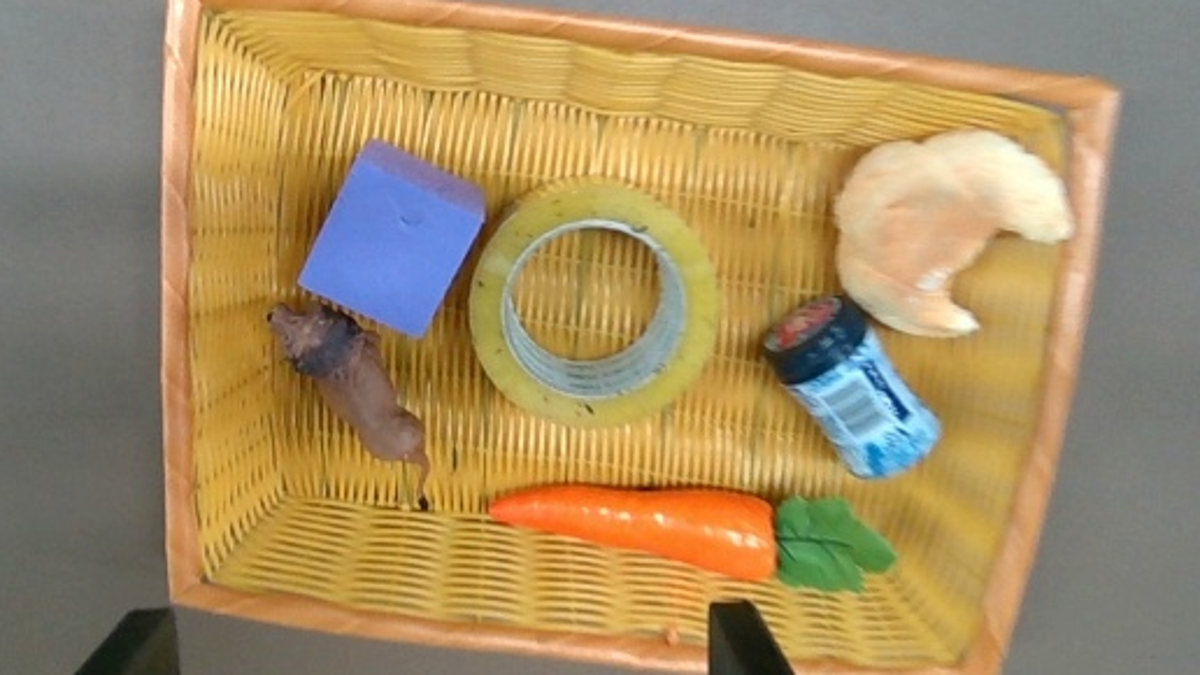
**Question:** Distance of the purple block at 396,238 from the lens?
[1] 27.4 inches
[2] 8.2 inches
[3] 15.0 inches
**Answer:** 3

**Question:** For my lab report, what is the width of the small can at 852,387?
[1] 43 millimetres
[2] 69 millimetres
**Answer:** 1

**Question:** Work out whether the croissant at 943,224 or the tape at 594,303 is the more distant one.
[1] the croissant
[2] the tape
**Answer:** 2

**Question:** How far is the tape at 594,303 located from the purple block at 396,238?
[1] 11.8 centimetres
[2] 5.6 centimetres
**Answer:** 1

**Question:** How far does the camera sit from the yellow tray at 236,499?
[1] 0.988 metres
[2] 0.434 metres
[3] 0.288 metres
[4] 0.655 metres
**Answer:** 2

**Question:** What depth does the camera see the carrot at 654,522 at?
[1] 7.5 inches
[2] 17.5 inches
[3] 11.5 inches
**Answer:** 2

